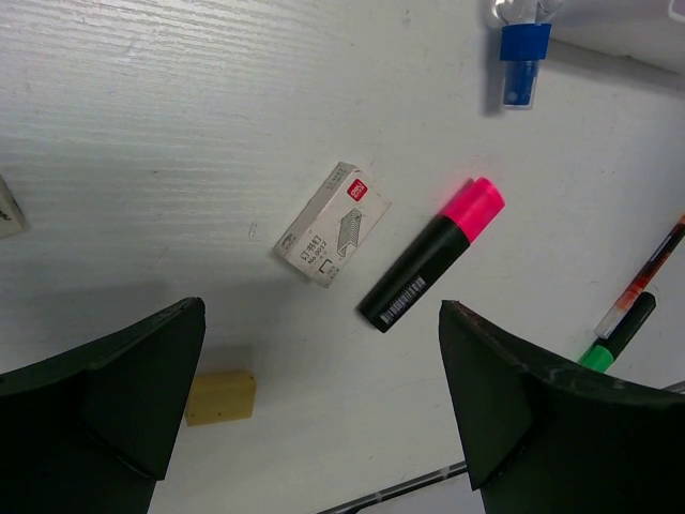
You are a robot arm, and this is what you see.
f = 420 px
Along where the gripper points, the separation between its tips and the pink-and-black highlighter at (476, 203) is ten centimetres.
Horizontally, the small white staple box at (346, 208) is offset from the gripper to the right.
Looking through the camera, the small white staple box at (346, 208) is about twenty centimetres away.
